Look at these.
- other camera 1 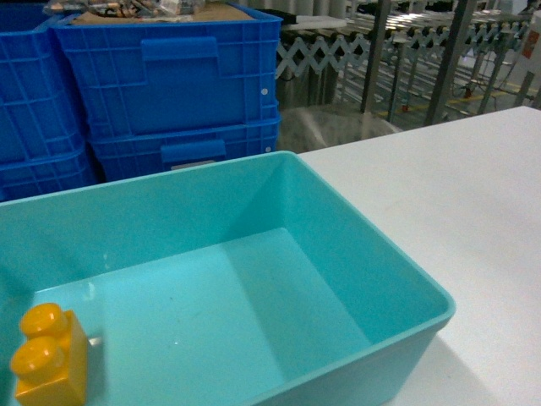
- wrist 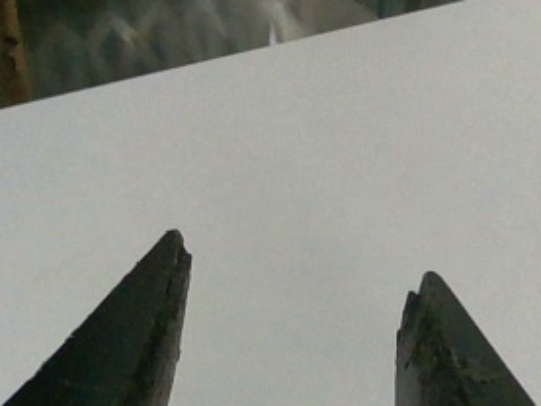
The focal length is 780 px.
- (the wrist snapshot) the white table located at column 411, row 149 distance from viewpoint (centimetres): 58.3
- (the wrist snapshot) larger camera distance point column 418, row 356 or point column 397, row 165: point column 397, row 165
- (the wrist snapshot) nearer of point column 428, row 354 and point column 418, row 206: point column 428, row 354
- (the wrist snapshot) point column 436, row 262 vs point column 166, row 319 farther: point column 436, row 262
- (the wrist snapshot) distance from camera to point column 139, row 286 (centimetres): 8.9
